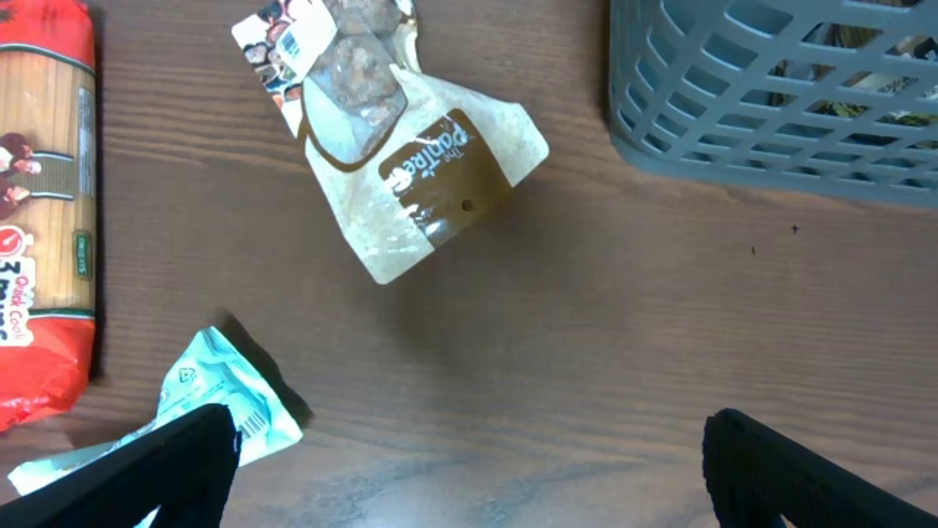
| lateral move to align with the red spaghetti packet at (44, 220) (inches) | left: 10 |
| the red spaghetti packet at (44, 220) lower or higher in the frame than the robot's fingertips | higher |
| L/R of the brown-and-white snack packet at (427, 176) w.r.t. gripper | left |
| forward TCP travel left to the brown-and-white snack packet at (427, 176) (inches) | 9 |
